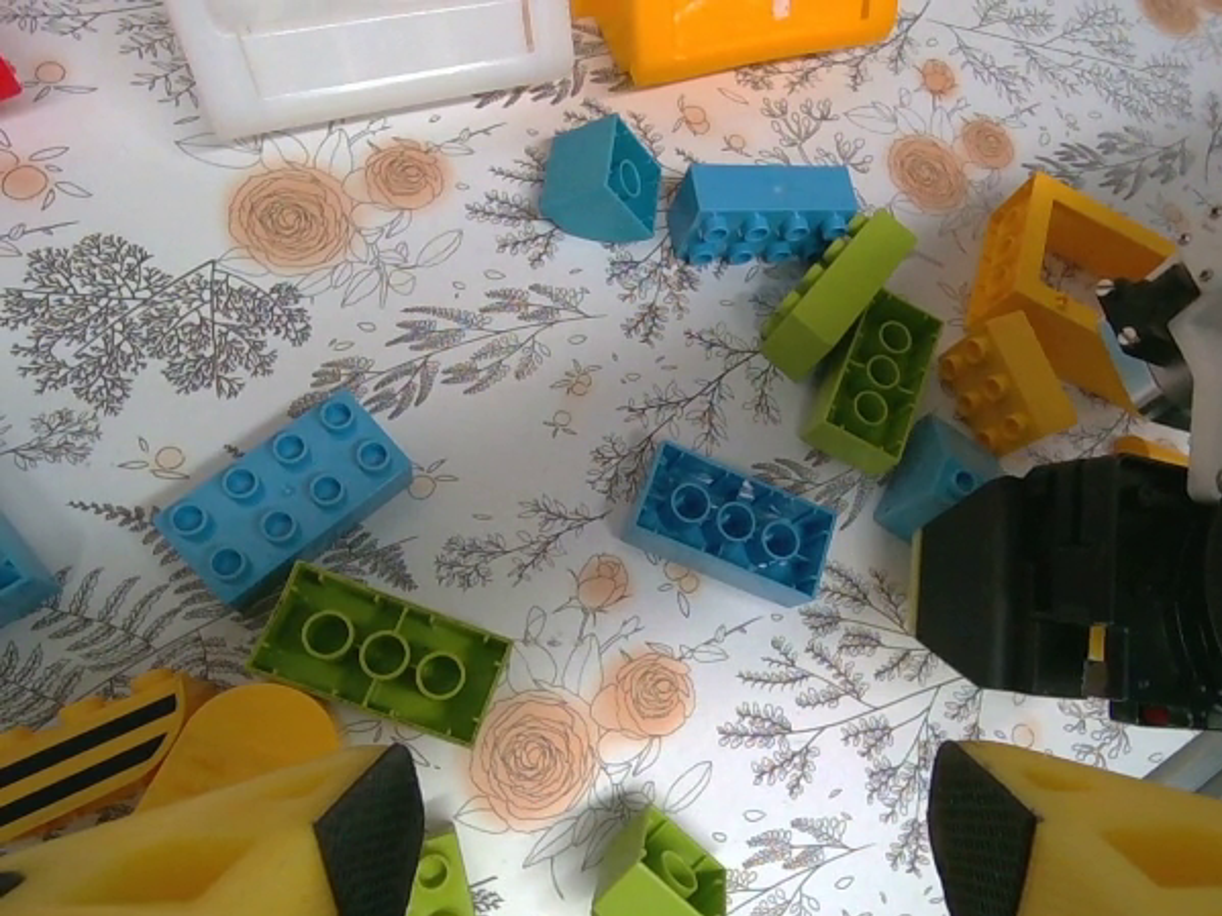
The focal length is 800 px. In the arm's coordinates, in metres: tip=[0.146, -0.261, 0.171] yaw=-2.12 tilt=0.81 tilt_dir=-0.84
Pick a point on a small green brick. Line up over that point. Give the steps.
Small green brick: pixel (657, 898)
Going straight down, the gripper lands at: (520, 764)
Error right in the picture ~ 0.033 m
Error up in the picture ~ -0.033 m
Picture right, in the arm's axes = (cos(yaw), sin(yaw)) = (cos(-2.12), sin(-2.12)) = (-0.522, -0.853)
Picture up, in the arm's axes = (-sin(yaw), cos(yaw)) = (0.853, -0.522)
Move = error right * picture right + error up * picture up = 0.033 * (-0.522, -0.853) + (-0.033) * (0.853, -0.522) = (-0.045, -0.011) m
Goal = tip + move = (0.146, -0.261) + (-0.045, -0.011) = (0.101, -0.272) m
Length of the move = sqrt((-0.045)**2 + (-0.011)**2) = 0.046 m
Lined up before moving (within 0.02 m)? 0.046 >= 0.02, so no
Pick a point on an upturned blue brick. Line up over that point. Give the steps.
Upturned blue brick: pixel (729, 523)
Going straight down, the gripper lands at: (520, 764)
Error right in the picture ~ 0.063 m
Error up in the picture ~ 0.075 m
Picture right, in the arm's axes = (cos(yaw), sin(yaw)) = (cos(-2.12), sin(-2.12)) = (-0.522, -0.853)
Picture up, in the arm's axes = (-sin(yaw), cos(yaw)) = (0.853, -0.522)
Move = error right * picture right + error up * picture up = 0.063 * (-0.522, -0.853) + 0.075 * (0.853, -0.522) = (0.031, -0.093) m
Goal = tip + move = (0.146, -0.261) + (0.031, -0.093) = (0.177, -0.354) m
Length of the move = sqrt(0.031**2 + (-0.093)**2) = 0.098 m
Lined up before moving (within 0.02 m)? 0.098 >= 0.02, so no
